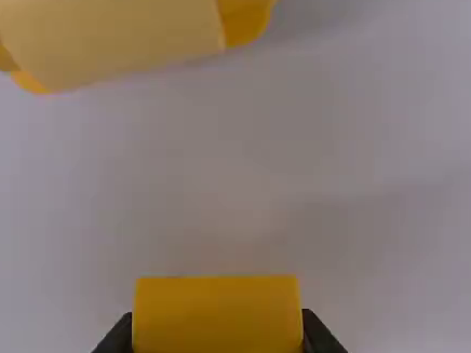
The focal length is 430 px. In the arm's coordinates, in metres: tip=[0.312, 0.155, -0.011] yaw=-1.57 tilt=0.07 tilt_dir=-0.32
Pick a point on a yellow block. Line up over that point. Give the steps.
Yellow block: pixel (218, 342)
Where the gripper would land: (222, 335)
Error right in the image ≈ -0.001 m
Error up in the image ≈ 0.010 m
Image right, in the arm's axes = (cos(yaw), sin(yaw)) = (cos(-1.57), sin(-1.57)) = (0.001, -1.000)
Image up, in the arm's axes = (-sin(yaw), cos(yaw)) = (1.000, 0.001)
Move = error right × image right + error up × image up = -0.001 × (0.001, -1.000) + 0.010 × (1.000, 0.001) = (0.010, 0.001) m
New position = tip + move = (0.312, 0.155) + (0.010, 0.001) = (0.322, 0.156) m
Length of the move = √(0.010² + 0.001²) = 0.010 m
Lined up before moving (within 0.02 m)? 0.010 < 0.02, so yes
